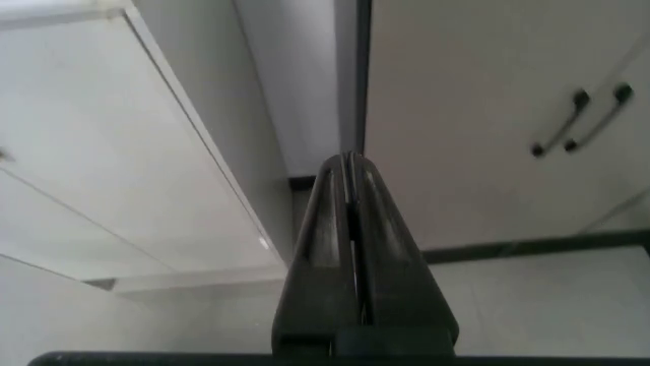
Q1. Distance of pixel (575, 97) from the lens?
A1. It's 0.427 metres away.

